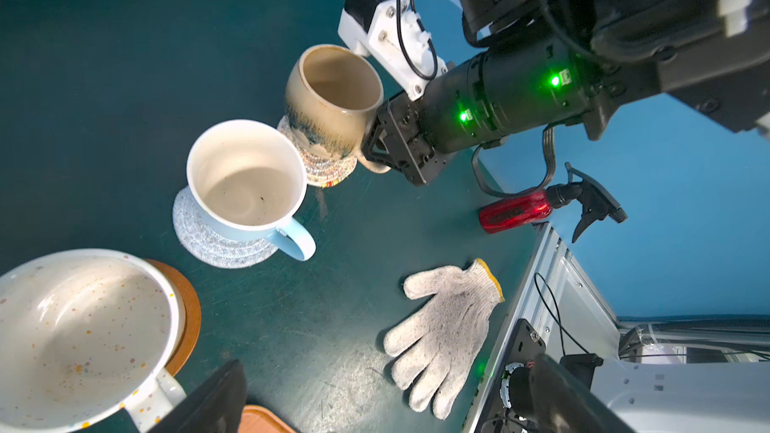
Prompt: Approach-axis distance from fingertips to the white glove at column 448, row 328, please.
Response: 218 mm.

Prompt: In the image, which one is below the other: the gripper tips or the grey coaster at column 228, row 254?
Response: The gripper tips.

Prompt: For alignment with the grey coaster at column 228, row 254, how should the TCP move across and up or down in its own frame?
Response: 156 mm left and 82 mm down.

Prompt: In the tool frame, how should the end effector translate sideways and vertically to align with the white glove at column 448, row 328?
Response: 87 mm right and 234 mm down.

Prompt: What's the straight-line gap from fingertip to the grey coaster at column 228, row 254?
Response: 247 mm.

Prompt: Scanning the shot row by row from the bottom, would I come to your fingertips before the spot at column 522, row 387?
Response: No.

